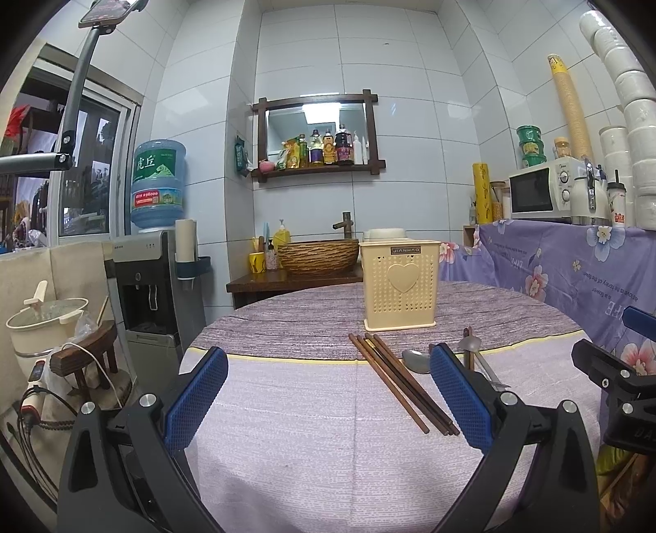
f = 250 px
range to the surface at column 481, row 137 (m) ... 1.24
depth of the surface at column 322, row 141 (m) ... 1.27
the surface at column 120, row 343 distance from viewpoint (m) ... 0.81
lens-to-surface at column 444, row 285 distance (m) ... 0.70
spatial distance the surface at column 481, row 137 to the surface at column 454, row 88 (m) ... 0.42
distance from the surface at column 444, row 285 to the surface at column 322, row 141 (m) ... 1.05
